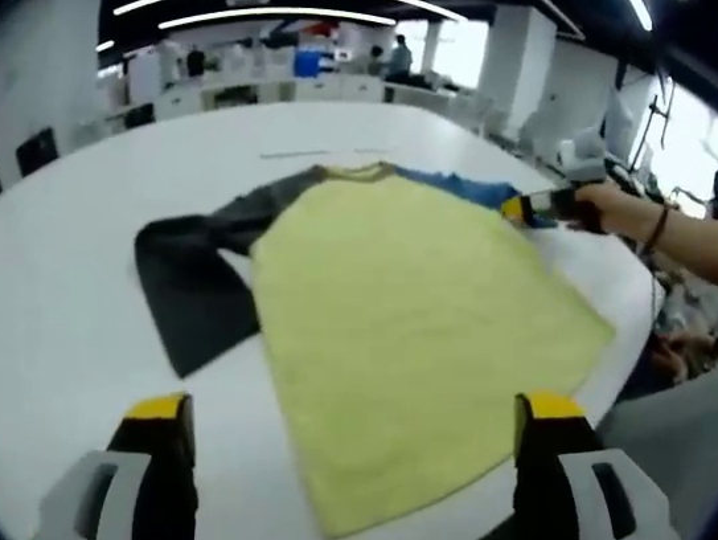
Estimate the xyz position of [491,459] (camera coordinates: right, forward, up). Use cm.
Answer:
(9.3, 14.5, -13.0)

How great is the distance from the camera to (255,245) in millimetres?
268

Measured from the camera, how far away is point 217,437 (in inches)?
5.52

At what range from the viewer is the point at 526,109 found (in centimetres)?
310.1

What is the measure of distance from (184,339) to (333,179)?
0.298 meters

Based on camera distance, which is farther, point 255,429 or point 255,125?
point 255,125

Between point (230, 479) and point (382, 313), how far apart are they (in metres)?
0.172

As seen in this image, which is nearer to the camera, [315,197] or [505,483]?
[505,483]

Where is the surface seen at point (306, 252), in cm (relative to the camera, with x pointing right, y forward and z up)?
(-5.1, 27.1, 1.8)

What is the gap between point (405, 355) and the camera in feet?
0.671

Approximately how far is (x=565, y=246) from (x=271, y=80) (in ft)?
7.741

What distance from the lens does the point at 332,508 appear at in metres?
0.117

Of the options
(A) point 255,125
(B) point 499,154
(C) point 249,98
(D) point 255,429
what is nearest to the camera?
(D) point 255,429

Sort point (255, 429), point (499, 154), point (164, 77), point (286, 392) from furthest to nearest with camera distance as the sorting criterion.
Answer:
point (164, 77) → point (499, 154) → point (286, 392) → point (255, 429)

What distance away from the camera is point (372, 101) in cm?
221.0

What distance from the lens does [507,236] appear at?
13.92 inches

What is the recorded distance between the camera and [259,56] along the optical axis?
1701 millimetres

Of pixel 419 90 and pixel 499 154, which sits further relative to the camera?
pixel 419 90

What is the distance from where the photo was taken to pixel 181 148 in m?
0.498

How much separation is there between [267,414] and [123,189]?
47.7 centimetres

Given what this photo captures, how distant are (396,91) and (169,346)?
133.75 inches

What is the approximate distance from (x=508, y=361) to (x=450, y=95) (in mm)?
2836

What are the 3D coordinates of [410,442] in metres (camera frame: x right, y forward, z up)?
(0.034, 0.154, -0.111)
